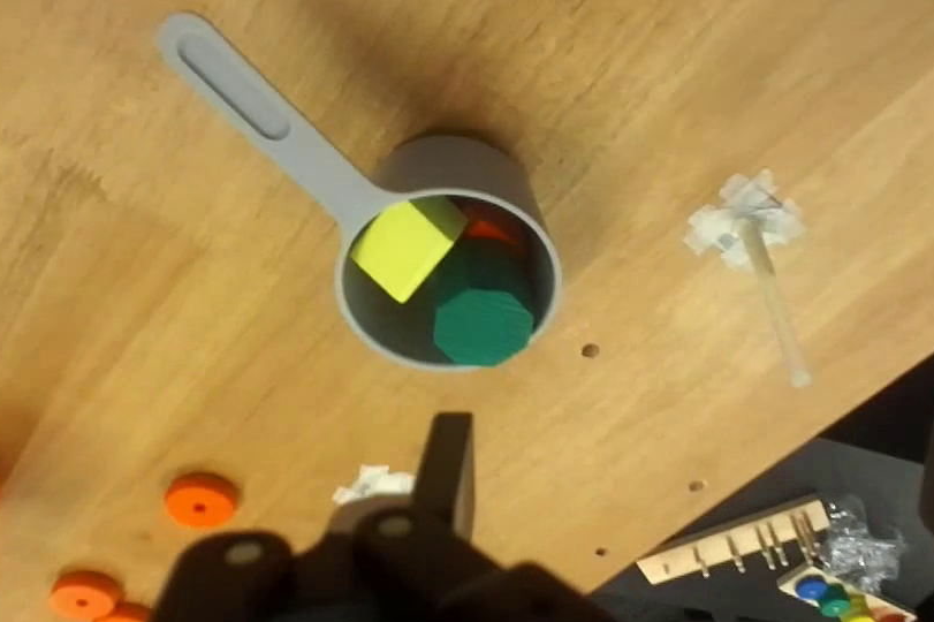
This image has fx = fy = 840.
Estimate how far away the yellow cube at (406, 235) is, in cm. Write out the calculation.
True size ≈ 2.8 cm
Edges: (381, 213), (438, 264)
Size in the image = √((438 - 381)² + (264 - 213)²) = 76 px
Distance from the camera = focal length × true size / size in the image = 840 × 2.8 / 76 = 30.9 cm
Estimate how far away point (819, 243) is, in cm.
40.3
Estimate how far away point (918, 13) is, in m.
0.332
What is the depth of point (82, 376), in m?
0.411
